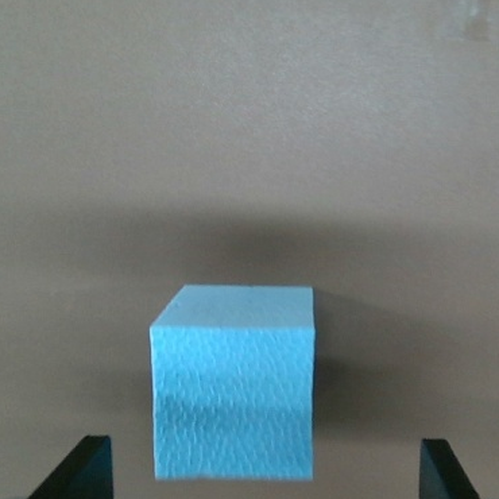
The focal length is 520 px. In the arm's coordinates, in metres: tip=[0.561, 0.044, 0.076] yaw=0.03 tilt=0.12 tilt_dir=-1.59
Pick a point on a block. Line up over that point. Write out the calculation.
Block: at (235, 380)
Going straight down, the gripper lands at: (268, 442)
Offset right in the picture ≈ -0.009 m
Offset up in the picture ≈ 0.021 m
Picture right, in the arm's axes = (cos(yaw), sin(yaw)) = (cos(0.03), sin(0.03)) = (1.000, 0.030)
Picture up, in the arm's axes = (-sin(yaw), cos(yaw)) = (-0.030, 1.000)
Move = offset right × picture right + offset up × picture up = -0.009 × (1.000, 0.030) + 0.021 × (-0.030, 1.000) = (-0.010, 0.021) m
Target = tip + move = (0.561, 0.044) + (-0.010, 0.021) = (0.551, 0.065) m
Distance to move = √((-0.010)² + 0.021²) = 0.023 m
Lined up to begin with (within 0.02 m)? 0.023 ≥ 0.02, so no
